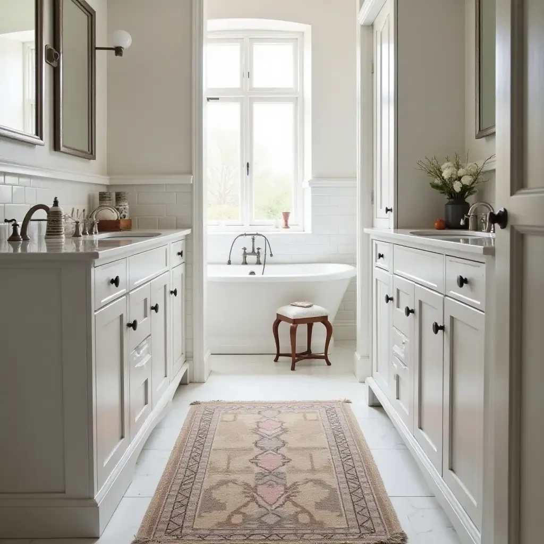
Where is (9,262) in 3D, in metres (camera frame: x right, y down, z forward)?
(-0.83, -0.03, 1.82)

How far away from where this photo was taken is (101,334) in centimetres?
197

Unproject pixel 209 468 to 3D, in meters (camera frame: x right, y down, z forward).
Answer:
(-0.27, 0.85, 2.52)

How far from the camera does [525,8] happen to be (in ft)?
4.10

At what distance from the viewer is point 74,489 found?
1.89 m

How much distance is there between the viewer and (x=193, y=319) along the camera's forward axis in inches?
157

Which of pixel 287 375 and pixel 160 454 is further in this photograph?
pixel 287 375

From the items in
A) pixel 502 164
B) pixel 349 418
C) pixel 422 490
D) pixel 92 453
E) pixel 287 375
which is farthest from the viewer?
pixel 287 375

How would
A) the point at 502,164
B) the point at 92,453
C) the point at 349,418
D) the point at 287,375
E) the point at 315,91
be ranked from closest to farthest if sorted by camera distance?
the point at 502,164, the point at 92,453, the point at 349,418, the point at 287,375, the point at 315,91

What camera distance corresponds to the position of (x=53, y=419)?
187cm

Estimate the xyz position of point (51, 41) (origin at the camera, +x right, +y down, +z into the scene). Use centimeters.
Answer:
(-114, -119, 298)

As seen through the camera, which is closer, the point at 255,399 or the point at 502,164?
the point at 502,164

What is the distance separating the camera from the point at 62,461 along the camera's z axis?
189cm

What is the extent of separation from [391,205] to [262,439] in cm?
148

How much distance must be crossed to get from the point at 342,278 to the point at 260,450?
208cm

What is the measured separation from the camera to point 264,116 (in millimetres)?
5531

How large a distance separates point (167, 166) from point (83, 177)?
0.69 metres

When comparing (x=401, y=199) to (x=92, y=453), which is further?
(x=401, y=199)

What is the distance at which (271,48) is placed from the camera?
5.49 metres

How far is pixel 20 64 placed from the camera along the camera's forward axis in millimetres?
2619

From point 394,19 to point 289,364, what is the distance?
8.09 feet

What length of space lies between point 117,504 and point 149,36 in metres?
3.05

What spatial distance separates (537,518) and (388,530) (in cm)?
88
